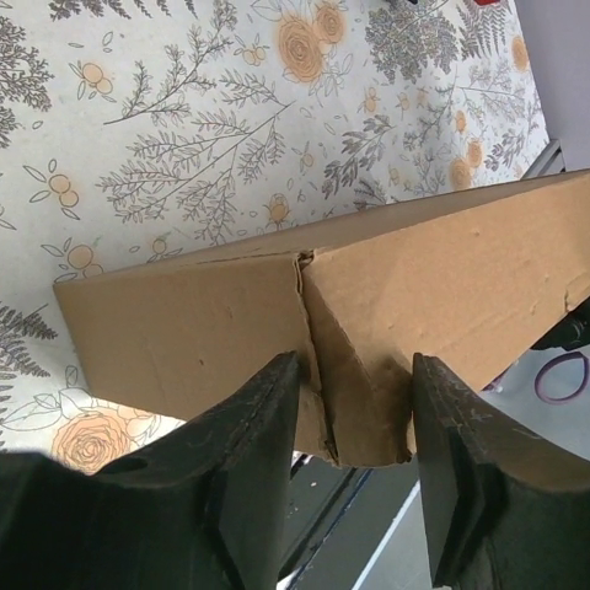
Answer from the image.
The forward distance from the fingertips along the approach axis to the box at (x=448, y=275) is 3.9cm.
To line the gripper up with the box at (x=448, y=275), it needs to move 2.9cm to the right.
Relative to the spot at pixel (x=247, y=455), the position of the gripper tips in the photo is higher.
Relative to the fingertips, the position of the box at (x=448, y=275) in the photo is higher.
